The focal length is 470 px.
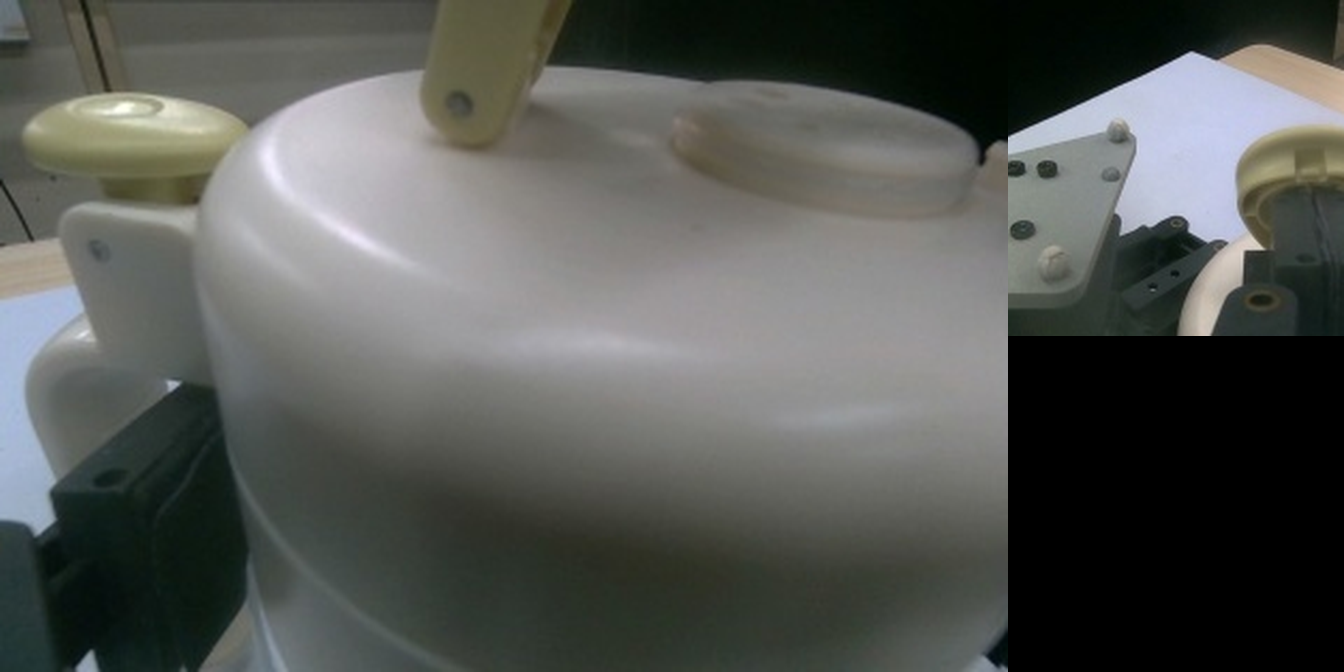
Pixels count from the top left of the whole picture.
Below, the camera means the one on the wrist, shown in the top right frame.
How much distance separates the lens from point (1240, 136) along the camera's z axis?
0.39 meters

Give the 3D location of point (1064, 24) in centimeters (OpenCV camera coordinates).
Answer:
(-16.3, -21.8, 76.9)

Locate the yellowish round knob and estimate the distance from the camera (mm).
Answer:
[1313, 168], 99 mm

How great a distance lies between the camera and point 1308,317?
0.243 ft

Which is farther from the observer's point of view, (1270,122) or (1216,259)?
(1270,122)

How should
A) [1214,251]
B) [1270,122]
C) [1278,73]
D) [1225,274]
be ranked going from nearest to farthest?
[1225,274] → [1214,251] → [1270,122] → [1278,73]

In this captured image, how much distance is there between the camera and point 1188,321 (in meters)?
0.11

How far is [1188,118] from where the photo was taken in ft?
1.41

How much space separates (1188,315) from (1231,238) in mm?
191

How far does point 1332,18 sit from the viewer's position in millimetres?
1222

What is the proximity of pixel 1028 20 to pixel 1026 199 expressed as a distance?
2.256 ft

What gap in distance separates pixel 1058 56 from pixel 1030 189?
2.323 ft

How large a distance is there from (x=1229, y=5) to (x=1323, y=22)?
1.218ft

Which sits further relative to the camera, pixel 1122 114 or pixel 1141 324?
pixel 1122 114

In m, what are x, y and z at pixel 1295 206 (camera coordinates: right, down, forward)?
(0.025, 0.008, 0.093)

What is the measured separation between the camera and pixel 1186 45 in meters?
0.93

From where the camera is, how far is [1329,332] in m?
0.07

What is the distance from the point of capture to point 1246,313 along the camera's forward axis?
0.213 ft
